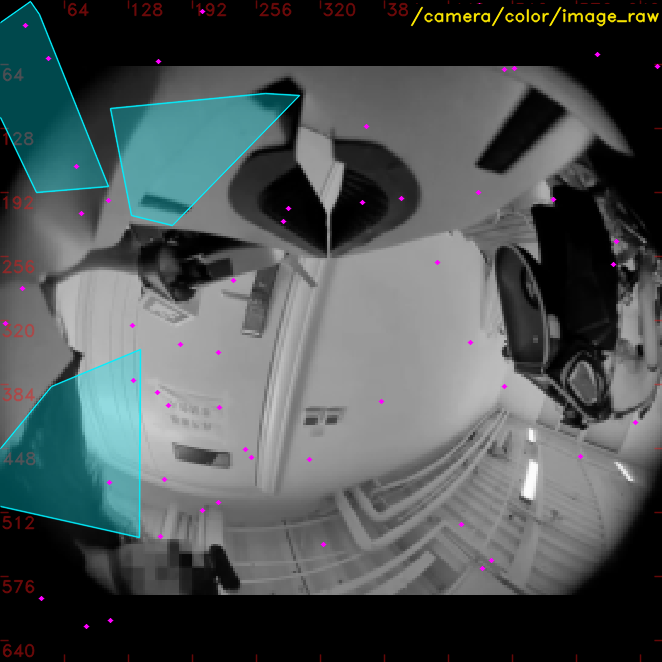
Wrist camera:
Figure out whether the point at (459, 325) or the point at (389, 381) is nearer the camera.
The point at (389, 381) is nearer.
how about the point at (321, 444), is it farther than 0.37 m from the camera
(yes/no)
yes
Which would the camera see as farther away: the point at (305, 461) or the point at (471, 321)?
The point at (471, 321) is deeper.
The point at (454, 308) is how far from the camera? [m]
Somewhere near 1.059 m.
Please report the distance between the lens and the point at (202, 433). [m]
The depth is 0.467 m.
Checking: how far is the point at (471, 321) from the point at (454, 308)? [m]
Around 0.451 m.
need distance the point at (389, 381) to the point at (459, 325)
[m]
approx 0.910 m
